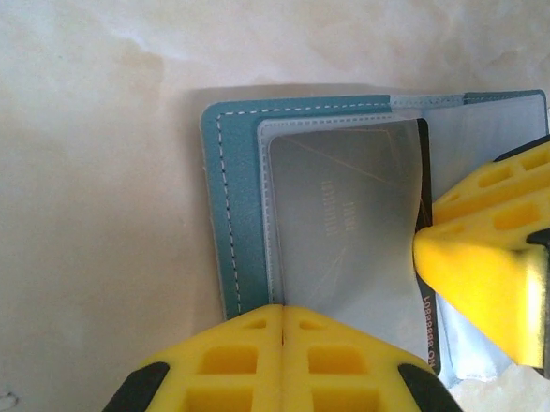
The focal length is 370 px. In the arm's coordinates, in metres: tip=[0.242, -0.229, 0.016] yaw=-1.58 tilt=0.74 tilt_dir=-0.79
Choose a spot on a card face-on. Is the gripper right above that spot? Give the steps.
Card face-on: pixel (347, 183)
Where the gripper would land: (272, 319)
Offset right in the image ≈ 0.018 m
Offset up in the image ≈ 0.036 m
Image right, in the arm's axes = (cos(yaw), sin(yaw)) = (cos(-1.58), sin(-1.58)) = (-0.009, -1.000)
Image up, in the arm's axes = (-sin(yaw), cos(yaw)) = (1.000, -0.009)
Move = offset right * image right + offset up * image up = 0.018 * (-0.009, -1.000) + 0.036 * (1.000, -0.009) = (0.036, -0.018) m
Goal = tip + move = (0.242, -0.229) + (0.036, -0.018) = (0.278, -0.247) m
Distance to move = sqrt(0.036^2 + (-0.018)^2) = 0.040 m
Lined up (within 0.02 m)? 0.040 >= 0.02, so no
